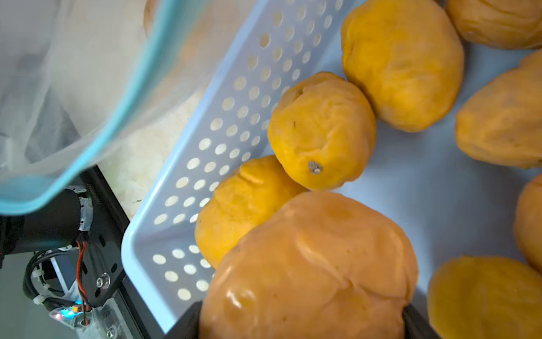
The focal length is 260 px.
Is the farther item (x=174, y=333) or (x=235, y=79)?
(x=235, y=79)

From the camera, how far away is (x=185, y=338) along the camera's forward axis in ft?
0.258

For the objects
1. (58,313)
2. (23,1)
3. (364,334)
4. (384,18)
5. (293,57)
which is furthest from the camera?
(23,1)

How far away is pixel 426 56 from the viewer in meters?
0.128

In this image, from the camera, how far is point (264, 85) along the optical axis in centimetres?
18.4

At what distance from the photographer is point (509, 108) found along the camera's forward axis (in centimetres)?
10.9

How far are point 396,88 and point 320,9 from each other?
8.4 cm

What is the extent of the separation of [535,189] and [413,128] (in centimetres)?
6.3

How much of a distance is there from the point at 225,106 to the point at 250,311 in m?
0.126

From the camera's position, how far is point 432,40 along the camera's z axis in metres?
0.129

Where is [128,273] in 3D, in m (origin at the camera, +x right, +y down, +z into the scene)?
(-0.089, 0.061, 0.175)

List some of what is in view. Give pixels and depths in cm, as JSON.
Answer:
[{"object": "blue basket", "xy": [244, 77], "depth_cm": 16.8}]

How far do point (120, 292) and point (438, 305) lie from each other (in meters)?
0.310

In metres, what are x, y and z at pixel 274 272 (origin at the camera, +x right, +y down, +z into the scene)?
(0.001, 0.028, 0.075)

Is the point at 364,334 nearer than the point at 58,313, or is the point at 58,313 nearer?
the point at 364,334

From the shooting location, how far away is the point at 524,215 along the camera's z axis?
11.4 cm

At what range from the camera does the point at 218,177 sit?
206 mm

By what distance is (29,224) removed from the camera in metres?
0.268
